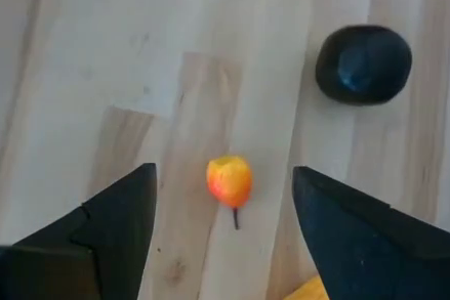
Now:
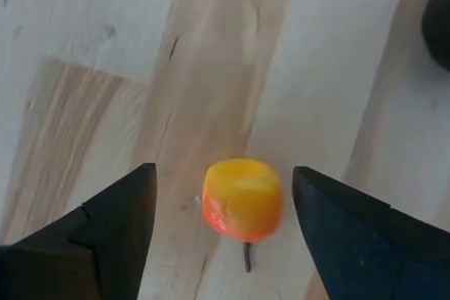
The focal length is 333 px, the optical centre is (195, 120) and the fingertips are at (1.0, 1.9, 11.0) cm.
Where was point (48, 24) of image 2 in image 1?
[110, 88]
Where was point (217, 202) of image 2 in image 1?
[215, 182]
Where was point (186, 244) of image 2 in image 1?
[197, 214]
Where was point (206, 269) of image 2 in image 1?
[212, 229]
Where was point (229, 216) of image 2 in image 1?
[222, 191]
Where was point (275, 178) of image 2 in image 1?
[247, 165]
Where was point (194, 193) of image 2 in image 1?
[200, 181]
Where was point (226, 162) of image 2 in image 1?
[218, 158]
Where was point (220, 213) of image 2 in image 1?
[218, 188]
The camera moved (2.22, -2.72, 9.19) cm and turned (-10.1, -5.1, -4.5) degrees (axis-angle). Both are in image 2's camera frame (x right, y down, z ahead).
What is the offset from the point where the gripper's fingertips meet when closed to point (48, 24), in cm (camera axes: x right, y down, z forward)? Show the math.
Match in image 1: (110, 88)
Lens distortion: small
Without the rotation = (110, 88) rotated by (10.1, 5.1, 4.5) degrees = (144, 23)
Disparity in x = 144 - 48 = 96 px
Pixels from centre = 144 - 195 = -51 px
Depth = (focal length * move right - pixels from centre * move ahead) / disparity = (333 * 2.22 - (-51) * 9.19) / 96 = (739.26 - (-468.69)) / 96 = 1207.95 / 96 = 12.6 cm
Right of the camera = (x - centre x) * depth / focal length = (48 - 195) * 12.6 / 333 = -5.6 cm
Down from the camera = (y - centre y) * depth / focal length = (24 - 120) * 12.6 / 333 = -3.6 cm
From the fingertips = (right, down, depth) - fingertips = (-5.6, -3.6, 12.6) - (1.0, 1.9, 11.0) = (-6.6, -5.5, 1.6) cm
Between the fingers? no
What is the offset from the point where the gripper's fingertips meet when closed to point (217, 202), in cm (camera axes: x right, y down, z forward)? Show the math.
Match in image 1: (215, 182)
Lens distortion: small
Without the rotation = (215, 182) rotated by (10.1, 5.1, 4.5) degrees = (242, 125)
Disparity in y = 125 - 202 = -77 px
Pixels from centre = 125 - 120 = 5 px
Depth = (focal length * move down - pixels from centre * move ahead) / disparity = (333 * (-2.72) - 5 * 9.19) / (-77) = (-905.76 - 45.95) / (-77) = -951.71 / (-77) = 12.4 cm
Right of the camera = (x - centre x) * depth / focal length = (217 - 195) * 12.4 / 333 = 0.8 cm
Down from the camera = (y - centre y) * depth / focal length = (202 - 120) * 12.4 / 333 = 3.1 cm
From the fingertips = (right, down, depth) - fingertips = (0.8, 3.1, 12.4) - (1.0, 1.9, 11.0) = (-0.2, 1.2, 1.4) cm
Between the fingers? maybe
